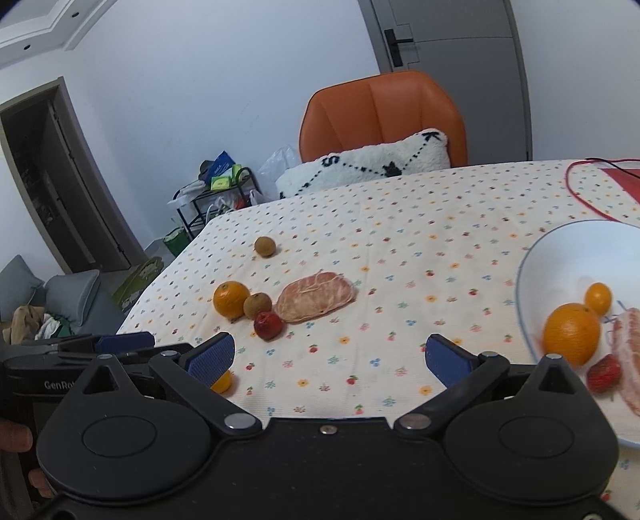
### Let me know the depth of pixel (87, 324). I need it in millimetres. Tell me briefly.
Pixel (87, 324) has a depth from the camera of 1135 millimetres.

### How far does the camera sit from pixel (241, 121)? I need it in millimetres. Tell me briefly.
Along the camera's viewing axis, pixel (241, 121) is 1773 millimetres out.

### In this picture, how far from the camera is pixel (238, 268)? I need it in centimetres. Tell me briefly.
The camera is separated from pixel (238, 268) by 37.1 centimetres.

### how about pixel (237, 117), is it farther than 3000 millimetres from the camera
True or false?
False.

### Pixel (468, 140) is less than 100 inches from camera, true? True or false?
True.

